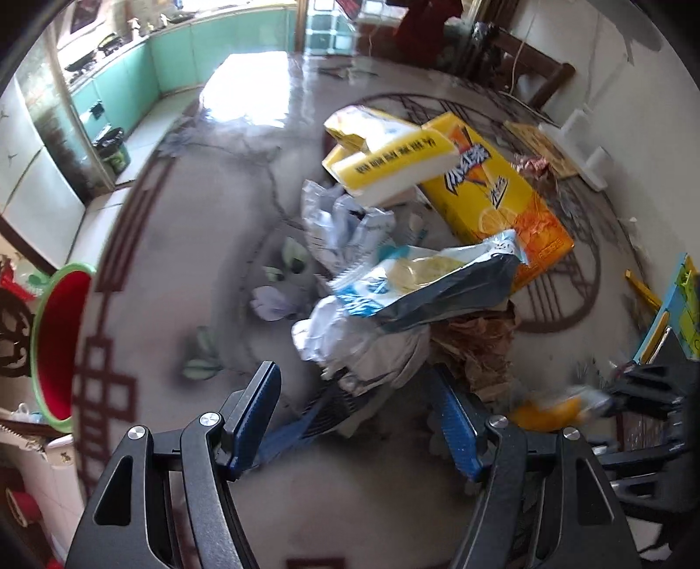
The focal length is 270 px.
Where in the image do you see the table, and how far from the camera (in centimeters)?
(184, 245), 19.9 centimeters

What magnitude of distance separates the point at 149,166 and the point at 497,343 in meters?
0.397

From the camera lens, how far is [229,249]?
0.203 m

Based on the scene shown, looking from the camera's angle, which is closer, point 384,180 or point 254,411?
point 254,411

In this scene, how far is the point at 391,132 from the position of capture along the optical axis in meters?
0.150

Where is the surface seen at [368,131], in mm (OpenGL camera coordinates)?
(13, 118, -168)

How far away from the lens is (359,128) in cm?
17.8

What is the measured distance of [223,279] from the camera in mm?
192

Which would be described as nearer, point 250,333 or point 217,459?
point 217,459

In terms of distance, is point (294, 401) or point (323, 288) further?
point (323, 288)

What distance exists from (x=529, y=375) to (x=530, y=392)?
15mm

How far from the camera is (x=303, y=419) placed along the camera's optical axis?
16.1cm

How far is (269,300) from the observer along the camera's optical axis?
7.51 inches

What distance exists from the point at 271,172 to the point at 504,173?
8.27 inches

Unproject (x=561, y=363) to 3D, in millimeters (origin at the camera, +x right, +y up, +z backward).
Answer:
(209, -67, -201)

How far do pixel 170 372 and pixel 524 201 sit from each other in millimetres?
262

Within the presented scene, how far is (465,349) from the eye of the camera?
0.150 metres

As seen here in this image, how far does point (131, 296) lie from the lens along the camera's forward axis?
174mm
